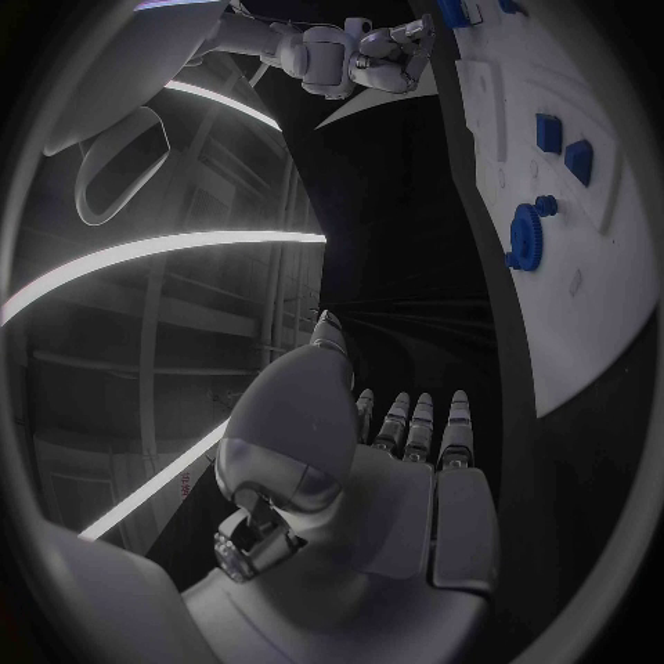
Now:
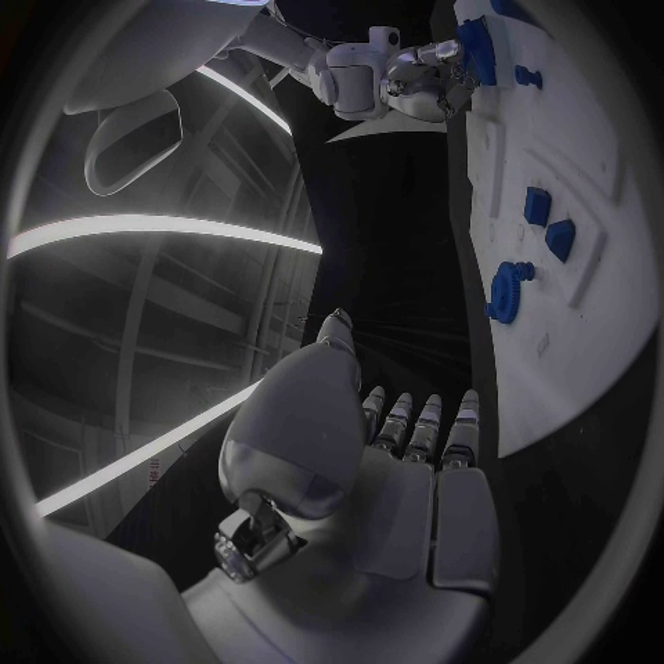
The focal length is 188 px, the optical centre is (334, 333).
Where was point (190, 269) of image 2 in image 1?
[197, 283]
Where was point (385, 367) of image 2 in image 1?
[403, 344]
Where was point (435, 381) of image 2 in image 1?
[457, 351]
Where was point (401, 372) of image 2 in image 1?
[420, 347]
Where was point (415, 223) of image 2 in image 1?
[417, 193]
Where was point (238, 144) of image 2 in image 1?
[228, 151]
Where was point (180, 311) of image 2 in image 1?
[193, 326]
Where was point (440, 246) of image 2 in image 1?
[445, 213]
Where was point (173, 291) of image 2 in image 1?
[183, 307]
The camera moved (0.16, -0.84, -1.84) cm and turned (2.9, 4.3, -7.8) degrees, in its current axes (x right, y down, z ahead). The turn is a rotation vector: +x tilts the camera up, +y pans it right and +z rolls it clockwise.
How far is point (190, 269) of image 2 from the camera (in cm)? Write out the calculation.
In image 1: (197, 283)
Lens distortion: too large to triangulate
Depth ~ 155.8 cm
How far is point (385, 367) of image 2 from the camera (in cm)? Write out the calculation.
In image 1: (403, 344)
Lens distortion: small
Without the rotation = (403, 344) rotated by (-2.9, -4.3, 7.8) degrees = (385, 361)
Parallax in y = 361 - 367 = -6 px, too small to triangulate
Depth ~ 116.7 cm
